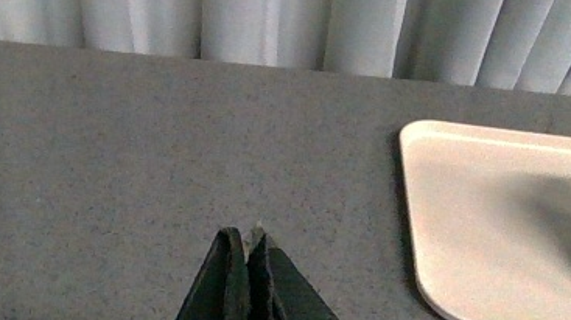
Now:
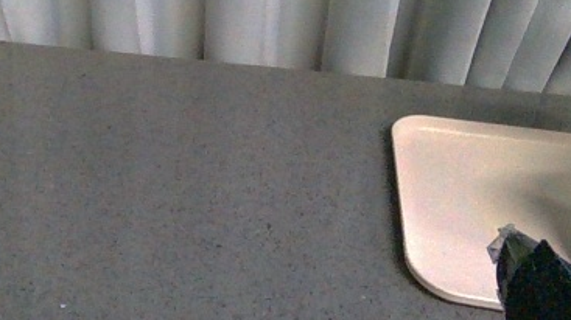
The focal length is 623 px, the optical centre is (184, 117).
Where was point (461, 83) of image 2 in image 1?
[471, 83]
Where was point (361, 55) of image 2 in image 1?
[367, 53]
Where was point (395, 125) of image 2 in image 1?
[404, 130]
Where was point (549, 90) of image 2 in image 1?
[564, 91]
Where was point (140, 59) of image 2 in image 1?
[134, 59]
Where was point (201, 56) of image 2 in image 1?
[198, 55]
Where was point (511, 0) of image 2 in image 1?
out of view
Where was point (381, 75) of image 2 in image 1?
[387, 75]
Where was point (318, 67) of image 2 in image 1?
[320, 66]
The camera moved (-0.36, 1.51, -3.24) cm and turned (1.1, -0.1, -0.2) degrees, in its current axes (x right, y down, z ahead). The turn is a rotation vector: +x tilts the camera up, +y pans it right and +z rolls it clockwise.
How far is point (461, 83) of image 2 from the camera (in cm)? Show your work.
In image 1: (471, 83)
Lens distortion: small
Corrected for the turn = (471, 83) rotated by (-1.1, 0.1, 0.2) degrees = (472, 96)
Disparity in y = 96 − 83 = 13 px
Pixels from centre = 96 − 117 = -21 px
Depth = (focal length × move down − pixels from centre × move ahead) ÷ disparity = (623 × 1.51 − (-21) × (-3.24)) ÷ 13 = (940.73 − 68.04) ÷ 13 = 872.69 ÷ 13 = 67.1 cm
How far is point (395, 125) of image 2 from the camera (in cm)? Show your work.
In image 1: (404, 130)
Lens distortion: small
Corrected for the turn = (404, 130) rotated by (-1.1, 0.1, 0.2) degrees = (405, 143)
Disparity in y = 143 − 125 = 18 px
Pixels from centre = 143 − 117 = 26 px
Depth = (focal length × move down − pixels from centre × move ahead) ÷ disparity = (623 × 1.51 − 26 × (-3.24)) ÷ 18 = (940.73 − (-84.24)) ÷ 18 = 1024.97 ÷ 18 = 56.9 cm
